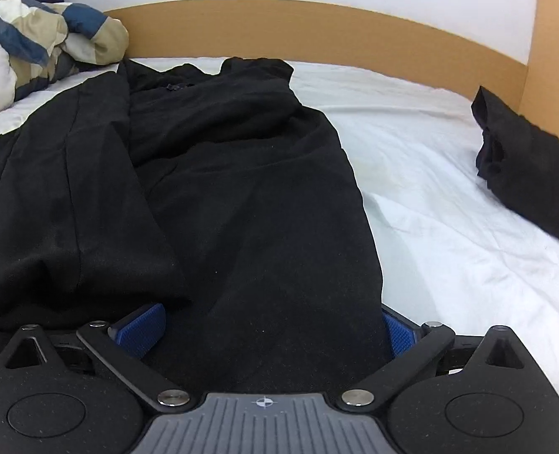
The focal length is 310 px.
The wooden headboard at [312, 33] lies at roughly seventy-two centimetres from the camera.
Along the camera's viewing axis, point [203, 147] is twenty-six centimetres out.
Point [149, 335] has a depth from the camera of eleven centimetres.
From point [149, 335] to the wooden headboard at [312, 33] it is eighty-five centimetres.
